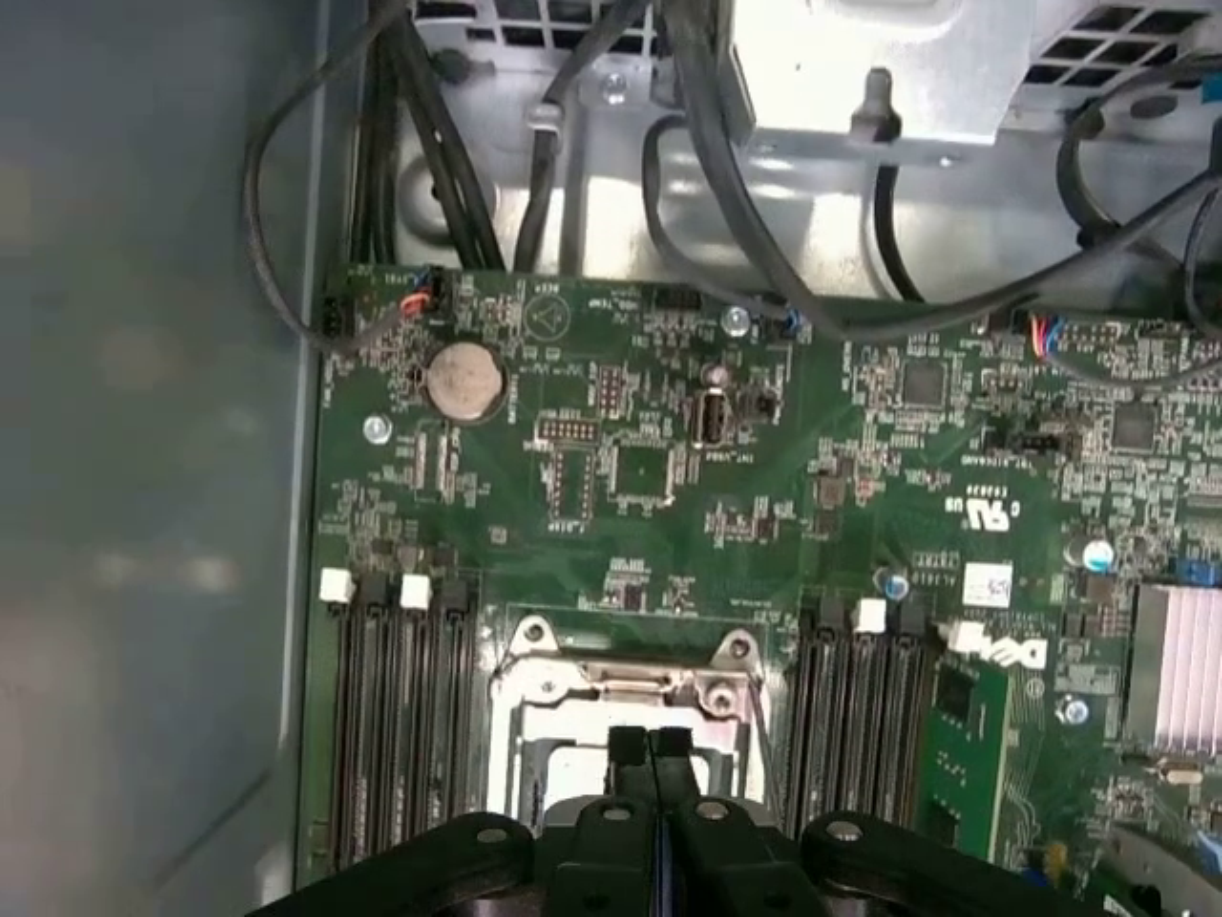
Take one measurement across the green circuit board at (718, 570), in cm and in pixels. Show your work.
Actual span ≈ 22.5 cm
Endpoints: (314, 533), (1134, 609)
Span in pixels = √((1134 - 314)² + (609 - 533)²) = 824 px
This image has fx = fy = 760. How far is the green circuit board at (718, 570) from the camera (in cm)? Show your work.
Distance = focal length × actual span / span in pixels = 760 × 22.5 / 824 = 20.8 cm
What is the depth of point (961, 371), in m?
0.203
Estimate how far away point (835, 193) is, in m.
0.214
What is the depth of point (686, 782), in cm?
12.8
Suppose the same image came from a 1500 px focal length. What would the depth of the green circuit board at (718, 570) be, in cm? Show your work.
Distance = focal length × actual span / span in pixels = 1500 × 22.5 / 824 = 41.0 cm
